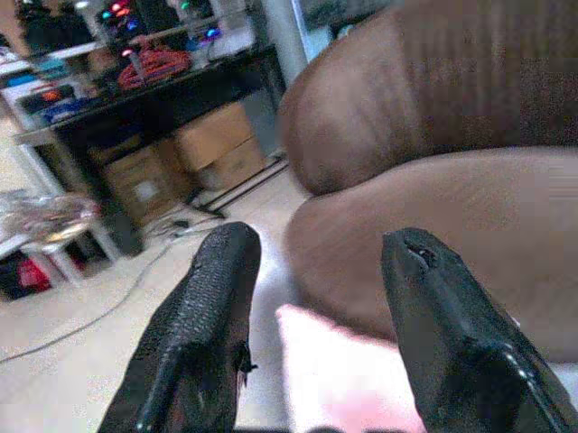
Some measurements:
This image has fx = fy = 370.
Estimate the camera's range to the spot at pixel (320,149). around 32.9 inches
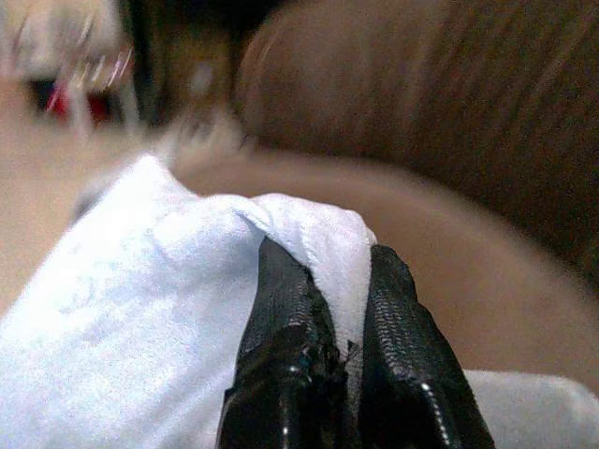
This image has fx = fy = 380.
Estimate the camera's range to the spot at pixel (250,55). around 25.7 inches
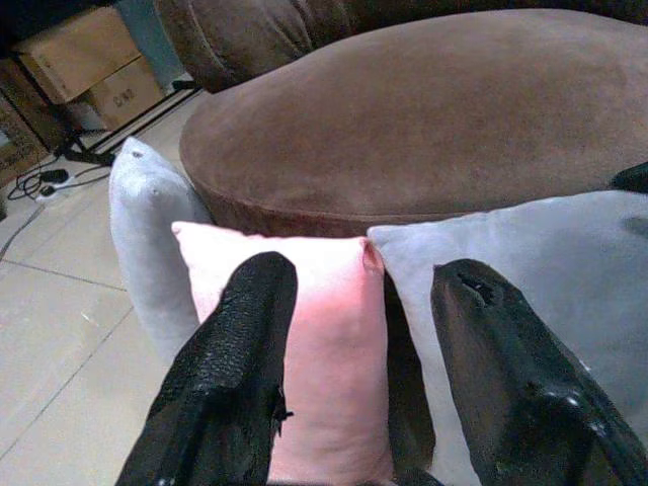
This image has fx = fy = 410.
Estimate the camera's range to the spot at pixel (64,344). around 36.8 inches
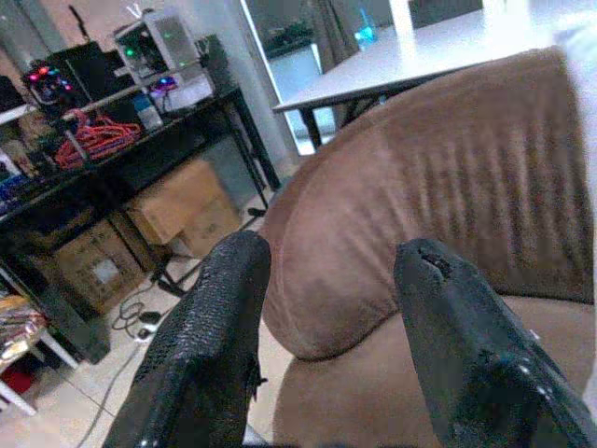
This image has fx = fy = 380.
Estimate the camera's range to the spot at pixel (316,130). around 42.6 inches
